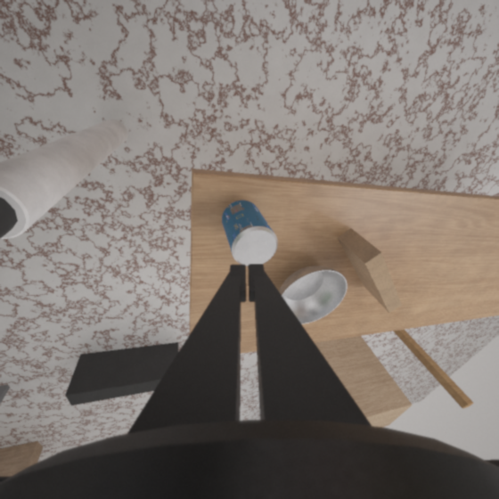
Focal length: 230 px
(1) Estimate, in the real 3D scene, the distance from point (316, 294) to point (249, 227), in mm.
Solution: 367 millimetres
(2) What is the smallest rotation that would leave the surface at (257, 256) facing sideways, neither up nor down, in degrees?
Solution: 90 deg
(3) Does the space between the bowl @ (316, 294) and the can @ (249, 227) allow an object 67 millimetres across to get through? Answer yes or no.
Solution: yes
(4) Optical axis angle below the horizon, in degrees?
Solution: 53 deg
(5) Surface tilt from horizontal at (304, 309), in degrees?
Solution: 53 deg
